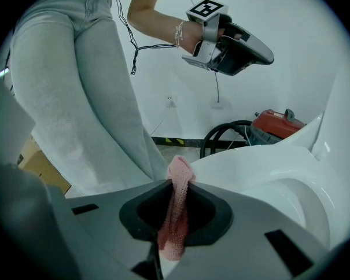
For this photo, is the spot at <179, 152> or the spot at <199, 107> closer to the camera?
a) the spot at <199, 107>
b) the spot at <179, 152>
a
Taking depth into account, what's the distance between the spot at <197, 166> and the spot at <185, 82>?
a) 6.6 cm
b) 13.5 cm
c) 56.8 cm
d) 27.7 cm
c
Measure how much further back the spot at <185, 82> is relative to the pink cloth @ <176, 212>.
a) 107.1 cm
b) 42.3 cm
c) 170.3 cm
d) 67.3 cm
b
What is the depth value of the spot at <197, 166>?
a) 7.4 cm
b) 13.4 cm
b
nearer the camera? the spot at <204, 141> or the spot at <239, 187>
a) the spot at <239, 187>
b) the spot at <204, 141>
a
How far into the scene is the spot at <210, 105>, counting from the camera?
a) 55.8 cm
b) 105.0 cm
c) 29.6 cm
a
